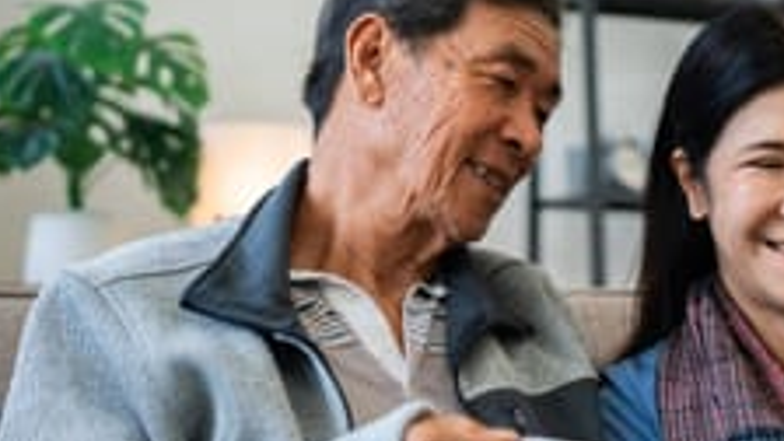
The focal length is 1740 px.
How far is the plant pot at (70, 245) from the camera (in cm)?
317.8
